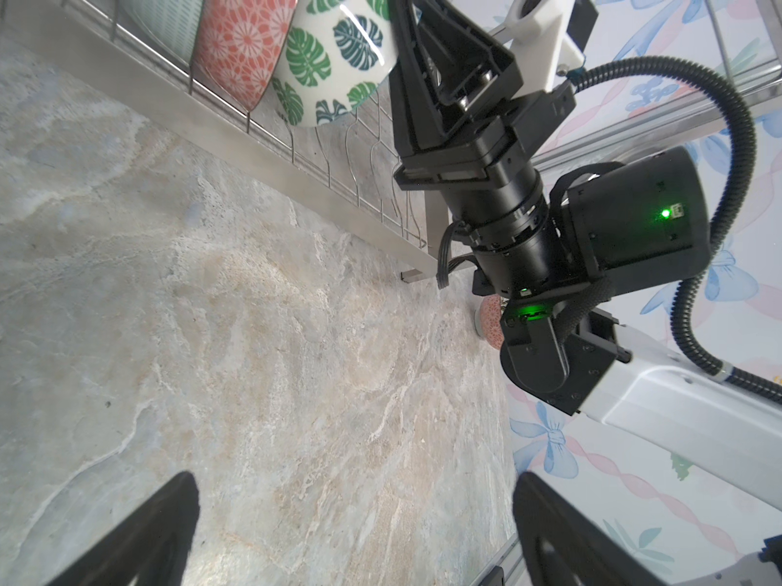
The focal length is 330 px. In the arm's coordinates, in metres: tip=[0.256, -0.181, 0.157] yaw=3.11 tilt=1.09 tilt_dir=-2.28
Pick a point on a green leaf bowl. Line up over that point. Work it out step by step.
Green leaf bowl: pixel (329, 61)
Going straight down, the gripper lands at: (152, 452)
Gap right in the image ~ 0.011 m
Gap up in the image ~ 0.185 m
Image right, in the arm's axes = (cos(yaw), sin(yaw)) = (cos(3.11), sin(3.11)) = (-1.000, 0.032)
Image up, in the arm's axes = (-sin(yaw), cos(yaw)) = (-0.032, -1.000)
Move = gap right * image right + gap up * image up = 0.011 * (-1.000, 0.032) + 0.185 * (-0.032, -1.000) = (-0.017, -0.185) m
Goal = tip + move = (0.256, -0.181) + (-0.017, -0.185) = (0.239, -0.366) m
Length of the move = sqrt((-0.017)**2 + (-0.185)**2) = 0.186 m
Lined up before the move (within 0.02 m)? 0.186 >= 0.02, so no
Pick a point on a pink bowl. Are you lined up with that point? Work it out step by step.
Pink bowl: pixel (238, 45)
Going straight down, the gripper lands at: (152, 452)
Gap right in the image ~ -0.025 m, after correcting for the viewing angle (in raw pixels, the point is right of the landing spot)
Gap up in the image ~ 0.182 m
Image right, in the arm's axes = (cos(yaw), sin(yaw)) = (cos(3.11), sin(3.11)) = (-1.000, 0.032)
Image up, in the arm's axes = (-sin(yaw), cos(yaw)) = (-0.032, -1.000)
Move = gap right * image right + gap up * image up = -0.025 * (-1.000, 0.032) + 0.182 * (-0.032, -1.000) = (0.019, -0.183) m
Goal = tip + move = (0.256, -0.181) + (0.019, -0.183) = (0.275, -0.364) m
Length of the move = sqrt(0.019**2 + (-0.183)**2) = 0.184 m
Lined up (within 0.02 m)? 0.184 >= 0.02, so no
